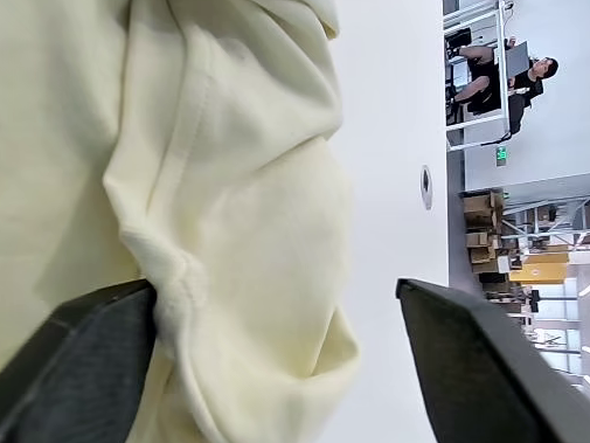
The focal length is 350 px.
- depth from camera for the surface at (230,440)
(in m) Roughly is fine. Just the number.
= 0.09
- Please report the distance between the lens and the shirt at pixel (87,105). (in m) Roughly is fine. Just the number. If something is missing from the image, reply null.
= 0.10
